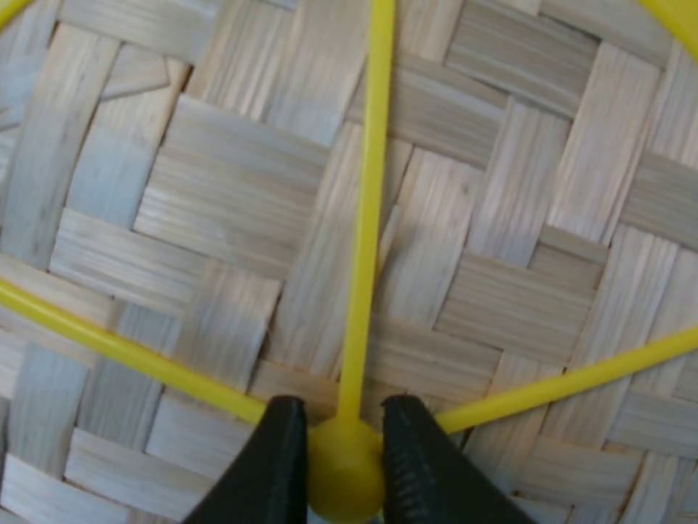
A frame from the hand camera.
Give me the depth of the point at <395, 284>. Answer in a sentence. The image puts the point at <395, 284> at a depth of 4.7 inches.
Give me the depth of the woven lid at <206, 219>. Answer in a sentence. The image puts the woven lid at <206, 219> at a depth of 4.6 inches.
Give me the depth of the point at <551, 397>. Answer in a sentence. The image puts the point at <551, 397> at a depth of 4.8 inches.
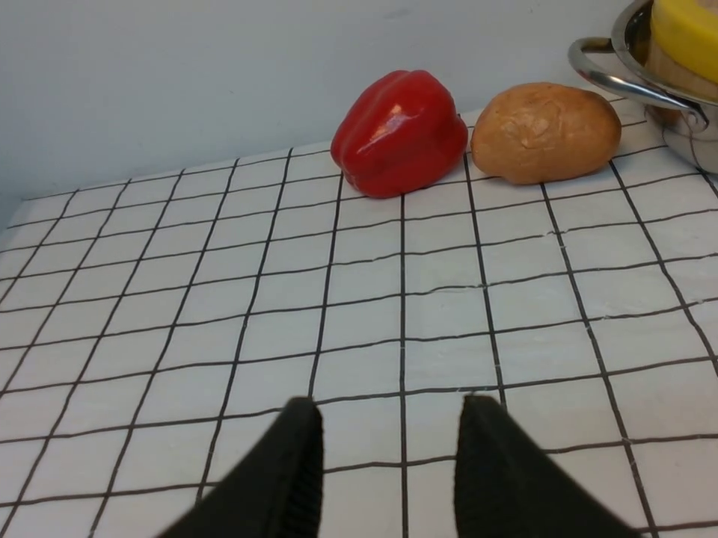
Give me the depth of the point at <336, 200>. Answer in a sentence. The image puts the point at <336, 200> at a depth of 19.2 inches.
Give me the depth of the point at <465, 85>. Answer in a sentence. The image puts the point at <465, 85> at a depth of 21.5 inches.
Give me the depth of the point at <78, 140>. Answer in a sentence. The image puts the point at <78, 140> at a depth of 22.4 inches.
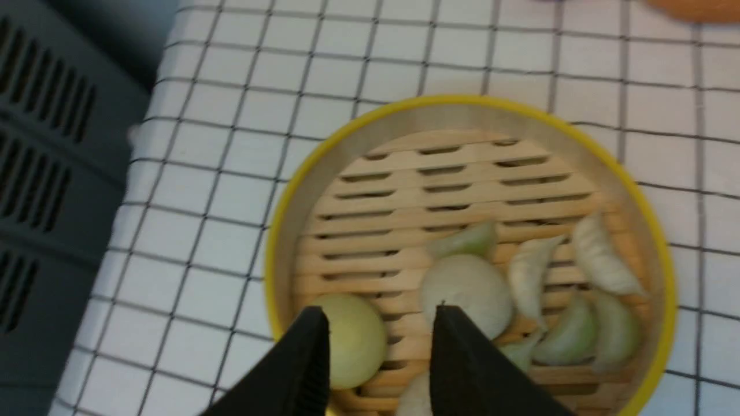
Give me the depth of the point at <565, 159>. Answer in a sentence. The image puts the point at <565, 159> at a depth of 13.4 inches.
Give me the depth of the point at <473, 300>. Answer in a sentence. The image puts the point at <473, 300> at a depth of 11.3 inches.
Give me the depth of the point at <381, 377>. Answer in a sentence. The image puts the point at <381, 377> at a depth of 12.5 inches.
